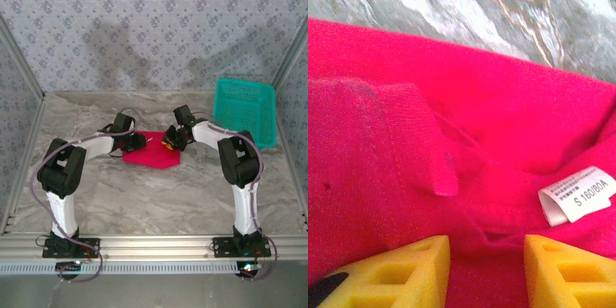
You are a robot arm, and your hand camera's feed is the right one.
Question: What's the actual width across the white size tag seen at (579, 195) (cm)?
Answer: 1.8 centimetres

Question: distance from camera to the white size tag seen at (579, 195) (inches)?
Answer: 3.9 inches

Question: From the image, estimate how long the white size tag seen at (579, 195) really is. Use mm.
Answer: 32 millimetres

